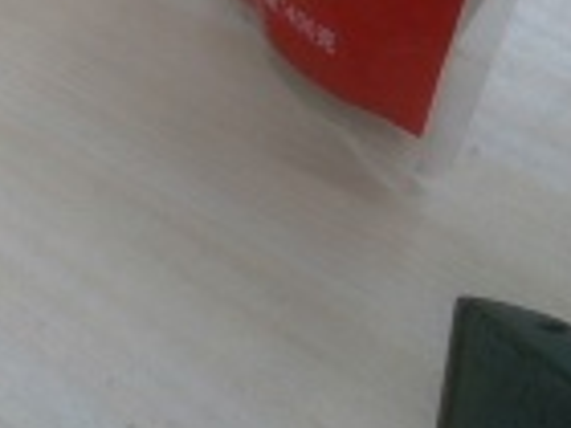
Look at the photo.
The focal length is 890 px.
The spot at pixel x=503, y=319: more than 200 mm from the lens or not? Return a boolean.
False
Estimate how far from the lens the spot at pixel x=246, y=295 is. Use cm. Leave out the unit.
17
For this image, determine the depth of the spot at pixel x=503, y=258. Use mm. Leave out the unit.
187
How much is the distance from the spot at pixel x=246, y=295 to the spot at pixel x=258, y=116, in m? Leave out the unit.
0.05
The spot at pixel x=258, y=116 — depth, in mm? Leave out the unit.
200
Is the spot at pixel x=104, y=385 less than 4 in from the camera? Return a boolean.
False
